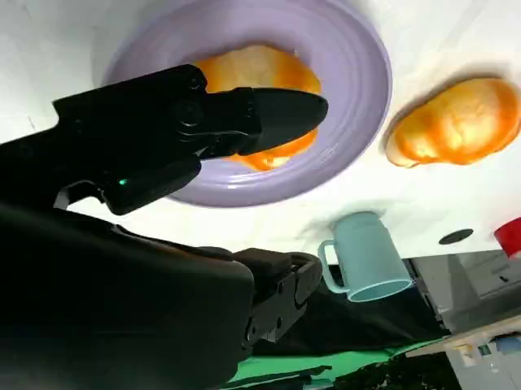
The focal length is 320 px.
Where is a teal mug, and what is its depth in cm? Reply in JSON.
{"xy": [375, 274], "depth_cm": 36.2}
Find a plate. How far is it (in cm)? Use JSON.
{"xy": [334, 40], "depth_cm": 19.1}
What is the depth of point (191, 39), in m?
0.18
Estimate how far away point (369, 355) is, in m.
0.91
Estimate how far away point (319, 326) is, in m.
0.85
